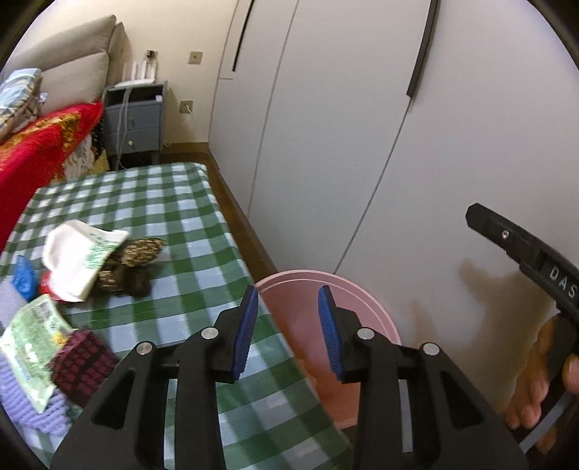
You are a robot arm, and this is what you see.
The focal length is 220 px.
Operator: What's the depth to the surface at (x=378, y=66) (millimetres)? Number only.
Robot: 253
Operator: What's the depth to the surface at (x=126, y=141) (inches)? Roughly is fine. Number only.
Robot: 32
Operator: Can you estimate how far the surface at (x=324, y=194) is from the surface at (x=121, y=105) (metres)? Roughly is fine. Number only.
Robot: 1.06
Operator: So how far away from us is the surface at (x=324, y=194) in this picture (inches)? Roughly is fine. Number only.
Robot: 17
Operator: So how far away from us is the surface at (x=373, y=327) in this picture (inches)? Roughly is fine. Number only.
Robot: 13
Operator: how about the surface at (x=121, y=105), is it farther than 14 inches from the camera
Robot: yes
